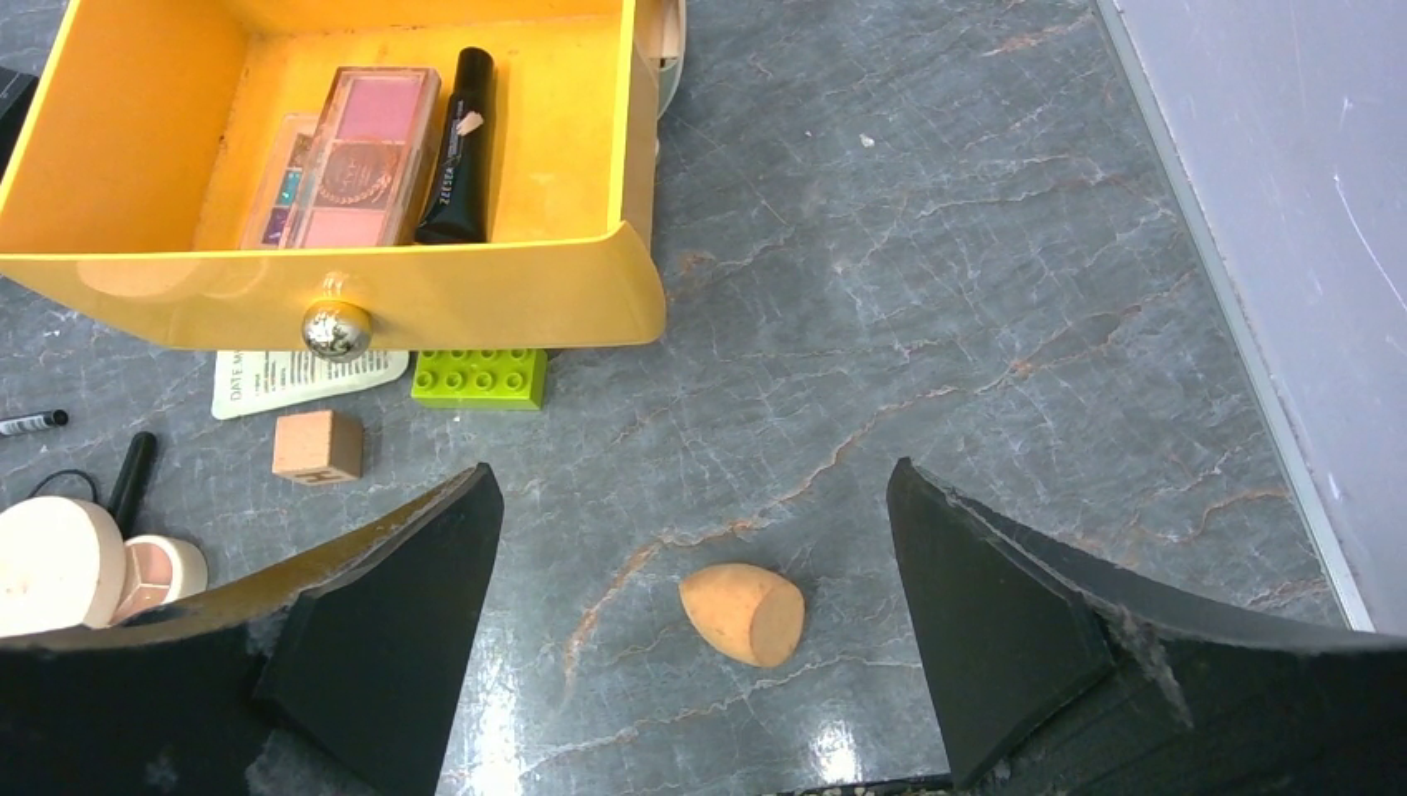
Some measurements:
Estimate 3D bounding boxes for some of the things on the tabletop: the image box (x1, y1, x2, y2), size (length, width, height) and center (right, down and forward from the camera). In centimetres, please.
1. wooden cube: [272, 410, 363, 486], [3.2, 3.2, 3.0], [-19.4, 2.8, 36.4] cm

